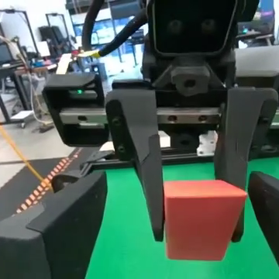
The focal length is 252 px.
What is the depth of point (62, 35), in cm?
520.8
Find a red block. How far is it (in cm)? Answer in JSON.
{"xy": [205, 218], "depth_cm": 10.3}
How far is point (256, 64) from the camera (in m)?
0.907
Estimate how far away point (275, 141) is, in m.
0.191
